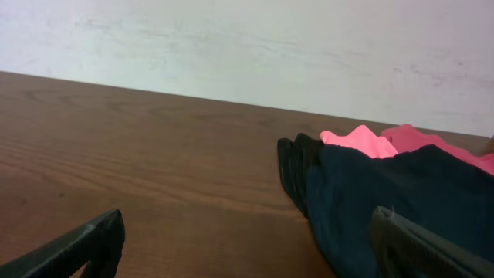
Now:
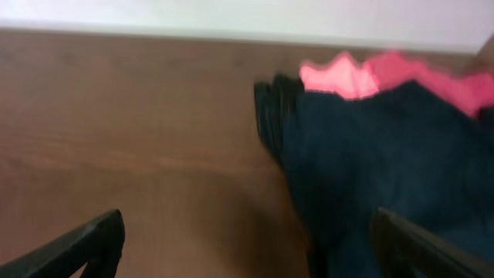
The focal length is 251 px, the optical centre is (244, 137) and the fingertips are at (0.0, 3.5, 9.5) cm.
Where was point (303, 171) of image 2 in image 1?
[328, 213]
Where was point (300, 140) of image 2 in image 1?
[324, 187]
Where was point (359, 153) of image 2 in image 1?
[385, 202]
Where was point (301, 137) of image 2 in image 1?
[324, 185]
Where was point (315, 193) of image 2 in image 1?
[341, 235]
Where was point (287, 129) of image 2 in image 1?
[310, 177]
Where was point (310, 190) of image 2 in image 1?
[336, 232]
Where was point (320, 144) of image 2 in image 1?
[345, 191]
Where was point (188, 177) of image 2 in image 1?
[210, 211]
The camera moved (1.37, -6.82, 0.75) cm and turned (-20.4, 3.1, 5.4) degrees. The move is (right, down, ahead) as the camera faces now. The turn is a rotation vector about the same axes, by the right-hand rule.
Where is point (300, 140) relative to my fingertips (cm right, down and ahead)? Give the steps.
In image 1: (324, 187)
Lens distortion: small
Corrected for the turn = (324, 187) rotated by (20.4, -3.1, -5.4) degrees = (309, 90)
Disparity in y = 90 - 140 = -50 px
Pixels from centre = 90 - 137 = -47 px
Depth = (focal length · move down - pixels from centre · move ahead) / disparity = (251 · (-6.82) - (-47) · 0.75) / (-50) = (-1711.82 - (-35.25)) / (-50) = -1676.57 / (-50) = 33.5 cm
Right of the camera = (x - centre x) · depth / focal length = (300 - 244) · 33.5 / 251 = 7.5 cm
Down from the camera = (y - centre y) · depth / focal length = (140 - 137) · 33.5 / 251 = 0.4 cm
From the fingertips = (right, down, depth) - fingertips = (7.5, 0.4, 33.5) - (0.0, 3.5, 9.5) = (7.5, -3.1, 24.0) cm
Between the fingers? no
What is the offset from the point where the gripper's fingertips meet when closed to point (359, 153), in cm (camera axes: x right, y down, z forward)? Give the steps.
In image 1: (385, 202)
Lens distortion: small
Corrected for the turn = (385, 202) rotated by (20.4, -3.1, -5.4) degrees = (366, 98)
Disparity in y = 98 - 153 = -55 px
Pixels from centre = 98 - 137 = -39 px
Depth = (focal length · move down - pixels from centre · move ahead) / disparity = (251 · (-6.82) - (-39) · 0.75) / (-55) = (-1711.82 - (-29.25)) / (-55) = -1682.57 / (-55) = 30.6 cm
Right of the camera = (x - centre x) · depth / focal length = (359 - 244) · 30.6 / 251 = 14.0 cm
Down from the camera = (y - centre y) · depth / focal length = (153 - 137) · 30.6 / 251 = 2.0 cm
From the fingertips = (right, down, depth) - fingertips = (14.0, 2.0, 30.6) - (0.0, 3.5, 9.5) = (14.0, -1.5, 21.1) cm
Between the fingers? no
